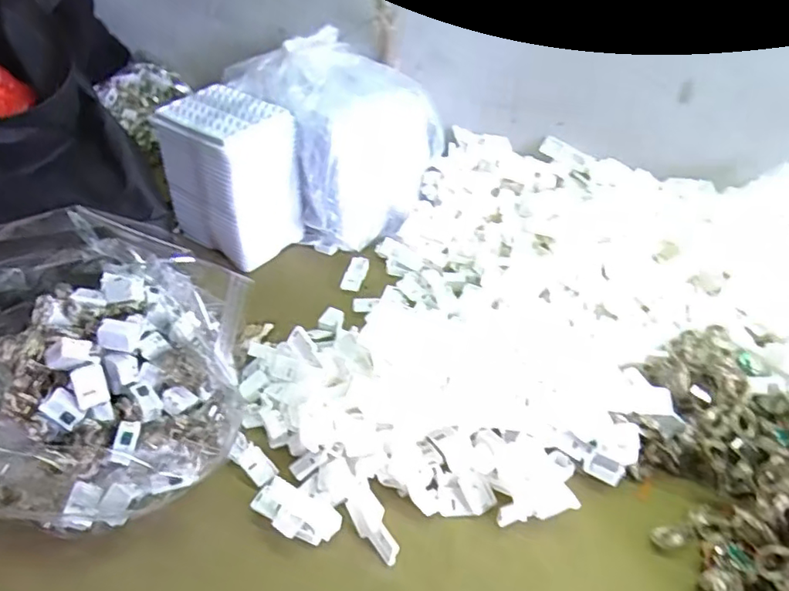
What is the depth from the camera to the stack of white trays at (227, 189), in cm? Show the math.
Edge pixels: (241, 91), (241, 271)
Actual span parallel to the image plane ≈ 20.3 cm
Span in pixels = 271 - 91 = 180 px
Focal length ≈ 580 px
Depth = focal length · actual span / span in pixels = 580 · 20.3 / 180 = 65.4 cm
